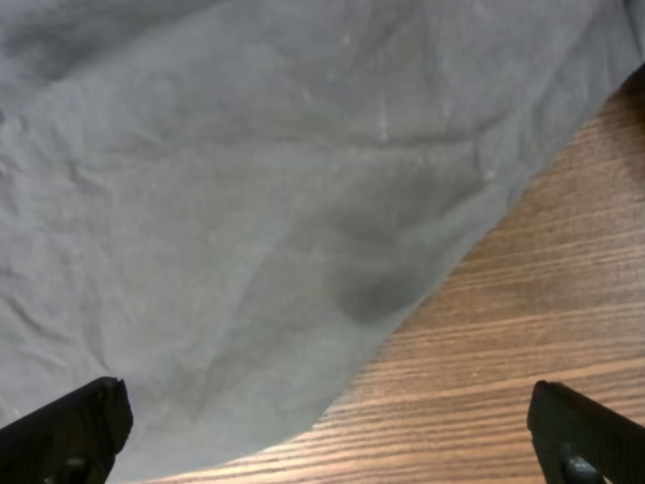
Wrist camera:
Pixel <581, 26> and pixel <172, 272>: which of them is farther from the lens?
Pixel <172, 272>

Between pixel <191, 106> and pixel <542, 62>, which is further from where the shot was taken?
Pixel <191, 106>

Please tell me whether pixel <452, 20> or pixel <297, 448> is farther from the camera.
Pixel <297, 448>

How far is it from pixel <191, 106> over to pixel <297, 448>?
16 cm

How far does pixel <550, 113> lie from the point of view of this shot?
14 cm

